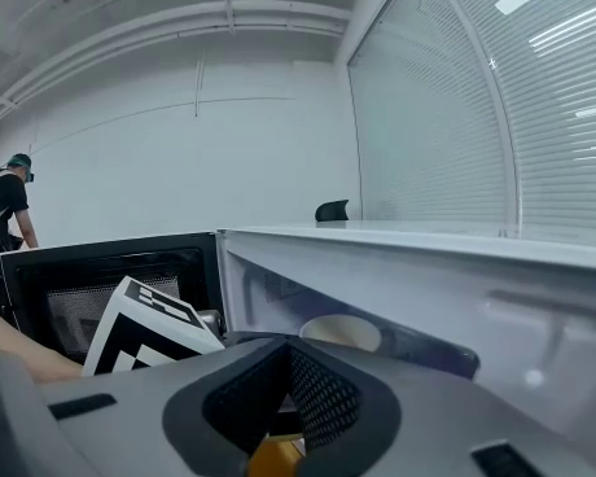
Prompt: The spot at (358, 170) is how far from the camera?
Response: Depth: 1642 mm.

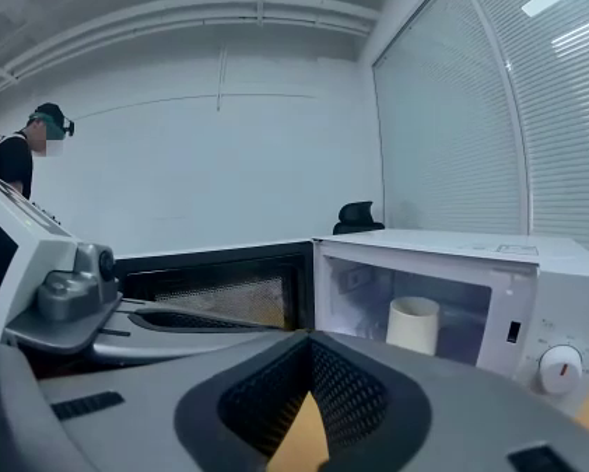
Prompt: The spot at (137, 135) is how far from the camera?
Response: Depth: 1703 mm.

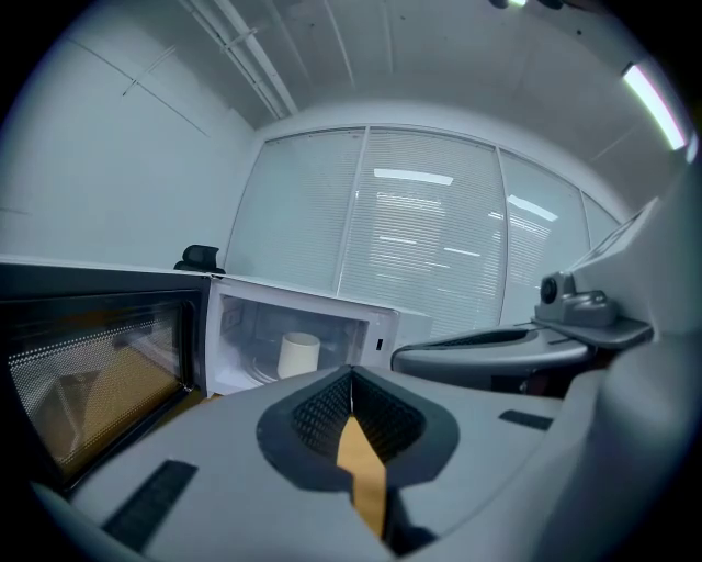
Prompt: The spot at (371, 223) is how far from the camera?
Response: Depth: 1122 mm.

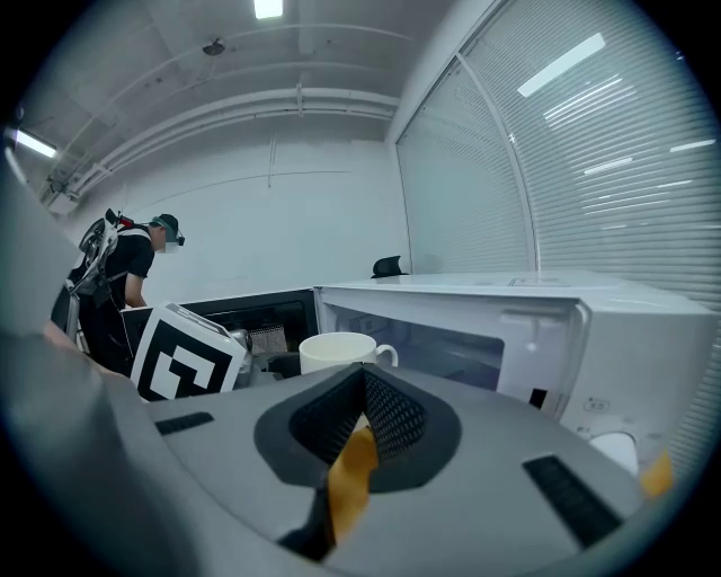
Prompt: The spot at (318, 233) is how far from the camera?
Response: Depth: 1791 mm.

